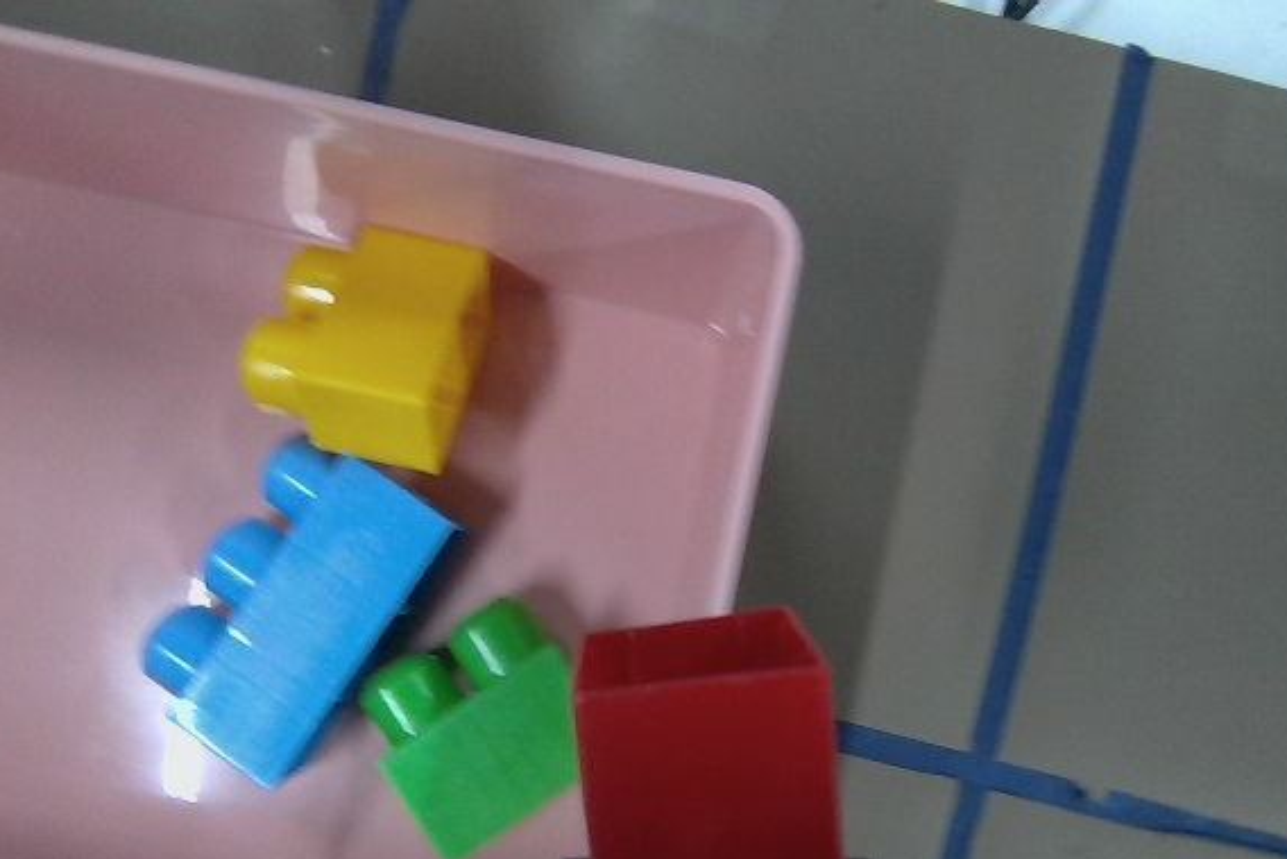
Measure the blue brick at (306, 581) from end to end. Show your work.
Actual span ≈ 9.2 cm
Endpoints: (201, 738), (378, 475)
Span in the image = √((378 − 201)² + (738 − 475)²) = 317 px
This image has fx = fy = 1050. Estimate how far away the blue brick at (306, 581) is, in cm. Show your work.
Depth = focal length × actual span / span in the image = 1050 × 9.2 / 317 = 30.5 cm
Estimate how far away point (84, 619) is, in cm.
33.6
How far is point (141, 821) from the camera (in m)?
0.337
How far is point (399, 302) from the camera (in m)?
0.297
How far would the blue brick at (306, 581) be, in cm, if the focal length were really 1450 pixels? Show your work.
Depth = focal length × actual span / span in the image = 1450 × 9.2 / 317 = 42.1 cm
